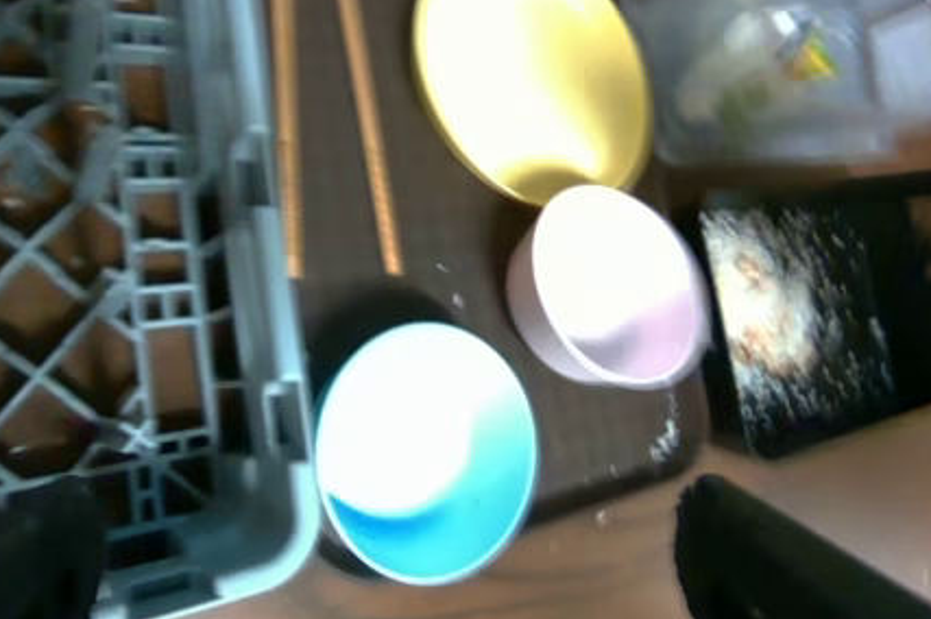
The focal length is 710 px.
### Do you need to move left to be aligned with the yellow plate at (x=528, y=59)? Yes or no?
No

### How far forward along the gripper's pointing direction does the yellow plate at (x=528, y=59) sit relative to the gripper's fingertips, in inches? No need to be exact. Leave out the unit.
16

